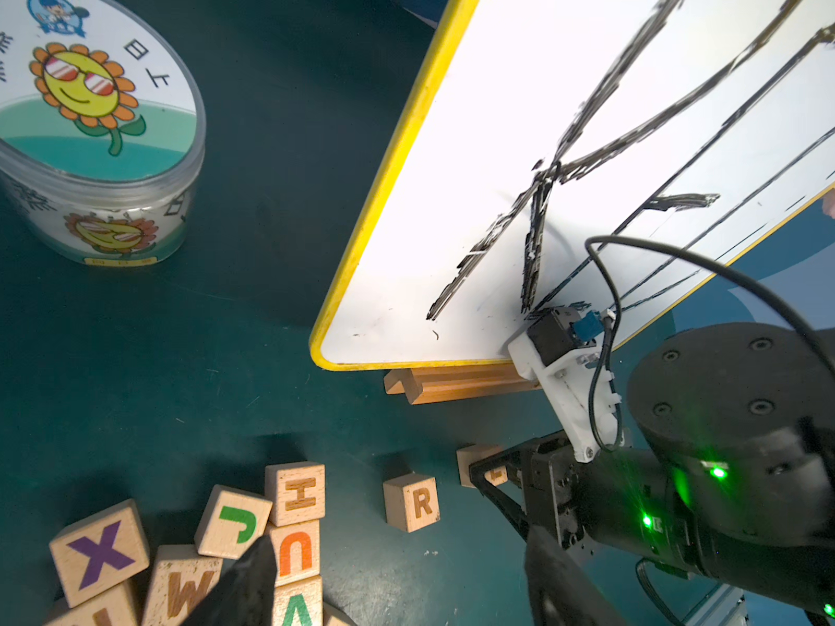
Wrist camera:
Sideways distance, fingertips to the wooden stand at (465, 381)?
1) 5 cm right
2) 5 cm left
-> 1
Sideways distance, fingertips to the round labelled jar at (69, 92)?
1) 12 cm left
2) 12 cm right
-> 1
Sideways distance, fingertips to the whiteboard at (705, 111)?
1) 13 cm right
2) 13 cm left
-> 1
How far forward along the tool axis does the wooden stand at (465, 381) sit relative to the gripper's fingertips?
1) 30 cm
2) 15 cm
-> 2
How much does the wrist need to advance for the fingertips to be even with the round labelled jar at (69, 92)?
1) 20 cm
2) 10 cm
-> 2
